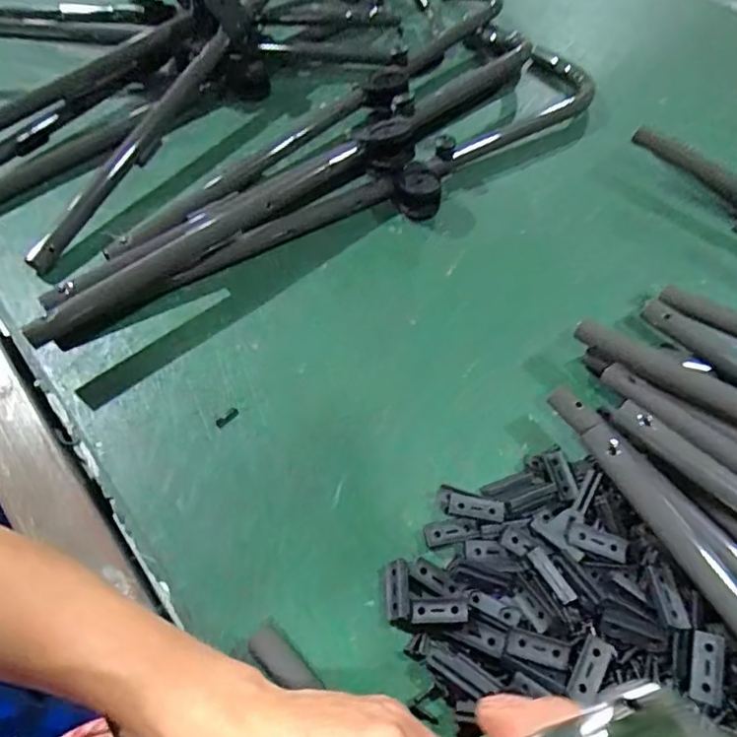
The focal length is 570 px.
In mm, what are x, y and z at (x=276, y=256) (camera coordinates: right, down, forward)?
(-82, -100, 510)

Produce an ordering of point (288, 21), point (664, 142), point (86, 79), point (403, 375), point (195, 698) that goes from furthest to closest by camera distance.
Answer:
1. point (288, 21)
2. point (86, 79)
3. point (664, 142)
4. point (403, 375)
5. point (195, 698)

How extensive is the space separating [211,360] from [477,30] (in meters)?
0.569

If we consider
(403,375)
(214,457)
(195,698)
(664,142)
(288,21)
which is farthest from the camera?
(288,21)

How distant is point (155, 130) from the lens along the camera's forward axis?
2.082ft

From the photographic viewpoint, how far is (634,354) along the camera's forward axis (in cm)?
41.7

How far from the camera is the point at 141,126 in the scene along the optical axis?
629 millimetres

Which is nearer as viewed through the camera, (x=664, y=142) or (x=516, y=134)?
(x=664, y=142)

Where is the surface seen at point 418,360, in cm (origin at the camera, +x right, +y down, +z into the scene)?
(4.0, -0.7, 45.8)

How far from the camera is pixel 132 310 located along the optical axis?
0.472 meters

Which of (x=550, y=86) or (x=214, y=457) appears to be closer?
(x=214, y=457)

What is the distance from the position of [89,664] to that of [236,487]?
0.457ft

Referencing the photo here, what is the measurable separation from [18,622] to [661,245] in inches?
22.12

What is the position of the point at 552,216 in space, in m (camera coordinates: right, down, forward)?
(0.174, -0.144, 0.540)

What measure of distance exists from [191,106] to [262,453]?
426 mm

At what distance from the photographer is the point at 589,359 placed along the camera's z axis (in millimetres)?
432

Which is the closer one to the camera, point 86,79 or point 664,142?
point 664,142

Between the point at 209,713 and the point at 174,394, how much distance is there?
0.233 meters

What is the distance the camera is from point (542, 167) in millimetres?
593

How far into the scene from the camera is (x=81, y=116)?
626 millimetres

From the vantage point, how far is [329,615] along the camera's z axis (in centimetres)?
34.5

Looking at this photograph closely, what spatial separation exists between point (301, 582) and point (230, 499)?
74 mm

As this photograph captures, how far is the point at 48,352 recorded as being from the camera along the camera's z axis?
444 mm
